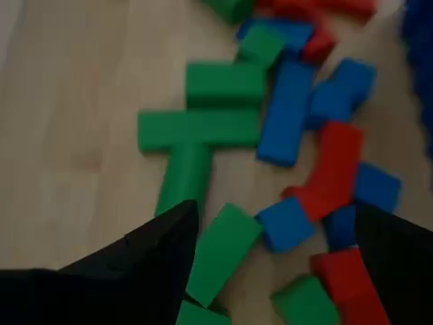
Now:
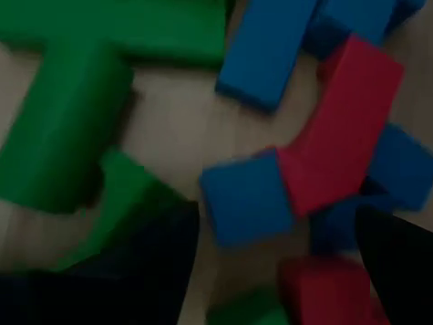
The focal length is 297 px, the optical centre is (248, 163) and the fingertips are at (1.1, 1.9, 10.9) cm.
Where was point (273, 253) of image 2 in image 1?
[306, 253]
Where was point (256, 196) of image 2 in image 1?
[290, 216]
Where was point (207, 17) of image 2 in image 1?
[247, 119]
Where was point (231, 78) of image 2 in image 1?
[265, 151]
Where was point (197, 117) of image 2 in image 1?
[248, 175]
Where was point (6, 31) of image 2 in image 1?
[147, 144]
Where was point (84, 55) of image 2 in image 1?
[192, 150]
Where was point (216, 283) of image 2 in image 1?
[273, 277]
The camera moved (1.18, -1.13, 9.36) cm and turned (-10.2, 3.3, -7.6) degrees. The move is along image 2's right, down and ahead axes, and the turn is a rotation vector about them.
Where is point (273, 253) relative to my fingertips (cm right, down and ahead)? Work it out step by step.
In image 1: (306, 253)
Lens distortion: small
Without the rotation = (306, 253) rotated by (10.2, -3.3, 7.6) degrees = (278, 203)
Parallax in y = 203 - 253 = -50 px
Pixels from centre = 203 - 163 = 40 px
Depth = (focal length · move down - pixels from centre · move ahead) / parallax = (297 · (-1.13) - 40 · 9.36) / (-50) = (-335.61 - 374.4) / (-50) = -710.01 / (-50) = 14.2 cm
Right of the camera = (x - centre x) · depth / focal length = (273 - 248) · 14.2 / 297 = 1.2 cm
Down from the camera = (y - centre y) · depth / focal length = (253 - 163) · 14.2 / 297 = 4.3 cm
Offset = (right, down, depth) - fingertips = (1.2, 4.3, 14.2) - (1.1, 1.9, 10.9) = (0.1, 2.4, 3.3) cm
If I closed now, would that point be between the fingertips? no
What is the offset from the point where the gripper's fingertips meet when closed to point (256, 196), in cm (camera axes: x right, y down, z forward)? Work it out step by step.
In image 1: (290, 216)
Lens distortion: small
Without the rotation = (290, 216) rotated by (10.2, -3.3, 7.6) degrees = (268, 166)
Parallax in y = 166 - 196 = -30 px
Pixels from centre = 166 - 163 = 3 px
Depth = (focal length · move down - pixels from centre · move ahead) / parallax = (297 · (-1.13) - 3 · 9.36) / (-30) = (-335.61 - 28.08) / (-30) = -363.69 / (-30) = 12.1 cm
Right of the camera = (x - centre x) · depth / focal length = (256 - 248) · 12.1 / 297 = 0.3 cm
Down from the camera = (y - centre y) · depth / focal length = (196 - 163) · 12.1 / 297 = 1.3 cm
Offset = (right, down, depth) - fingertips = (0.3, 1.3, 12.1) - (1.1, 1.9, 10.9) = (-0.8, -0.6, 1.2) cm
If I closed now, would that point be between the fingertips? maybe
